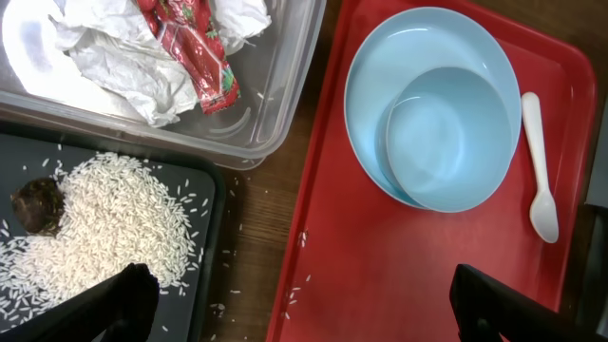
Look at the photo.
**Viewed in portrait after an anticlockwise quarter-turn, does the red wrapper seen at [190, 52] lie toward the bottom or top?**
bottom

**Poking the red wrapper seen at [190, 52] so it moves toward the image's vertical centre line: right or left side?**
left

